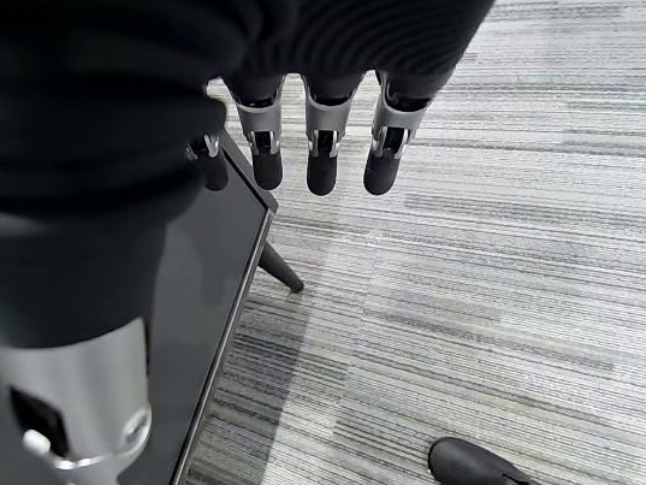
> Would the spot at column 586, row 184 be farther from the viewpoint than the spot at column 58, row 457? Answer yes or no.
yes
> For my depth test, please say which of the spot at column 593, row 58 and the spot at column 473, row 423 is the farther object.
spot at column 593, row 58
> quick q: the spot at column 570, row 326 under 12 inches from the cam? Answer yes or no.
no
